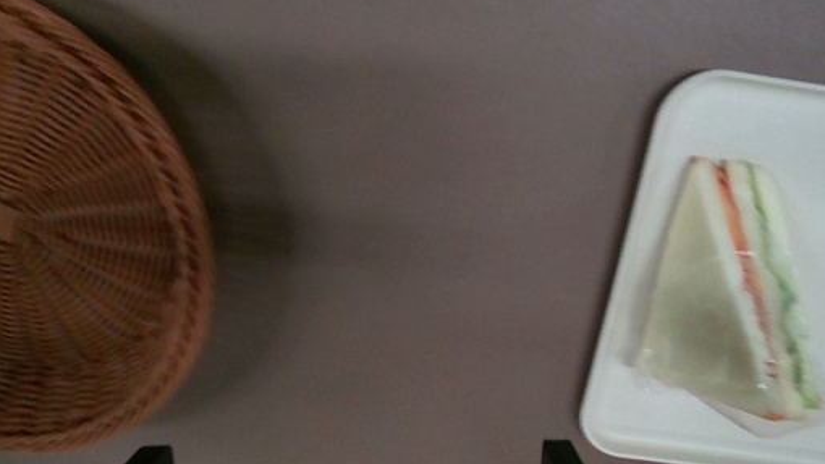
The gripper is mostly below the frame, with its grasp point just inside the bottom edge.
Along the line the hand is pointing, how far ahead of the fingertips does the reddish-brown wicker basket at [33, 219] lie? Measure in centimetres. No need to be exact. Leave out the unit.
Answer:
23
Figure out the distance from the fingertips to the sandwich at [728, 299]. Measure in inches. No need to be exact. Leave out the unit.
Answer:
11
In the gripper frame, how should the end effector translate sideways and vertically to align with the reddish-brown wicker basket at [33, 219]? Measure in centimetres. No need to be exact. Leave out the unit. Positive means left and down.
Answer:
(24, -3)
